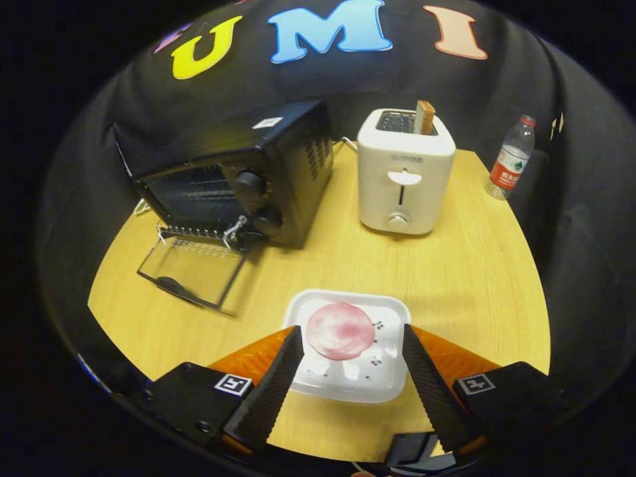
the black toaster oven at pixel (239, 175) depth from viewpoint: 229 millimeters
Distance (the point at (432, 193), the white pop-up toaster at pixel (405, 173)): 52 millimeters
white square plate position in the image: (385, 381)
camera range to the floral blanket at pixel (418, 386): Not in frame
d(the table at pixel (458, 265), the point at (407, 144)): 210 millimeters
